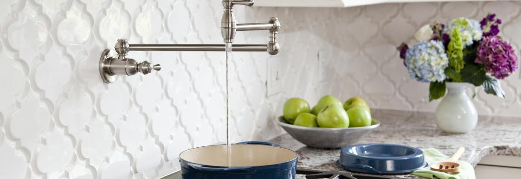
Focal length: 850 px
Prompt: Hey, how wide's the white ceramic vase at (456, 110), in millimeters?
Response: 119 mm

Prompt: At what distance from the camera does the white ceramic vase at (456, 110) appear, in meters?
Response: 2.492 m

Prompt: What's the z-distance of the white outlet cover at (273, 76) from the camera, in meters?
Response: 2.442 m

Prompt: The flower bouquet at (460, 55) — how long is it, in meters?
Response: 0.335 m

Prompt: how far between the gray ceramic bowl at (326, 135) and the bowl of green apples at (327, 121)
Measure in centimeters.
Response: 3.7 cm

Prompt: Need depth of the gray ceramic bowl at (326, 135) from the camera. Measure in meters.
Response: 2.227 m

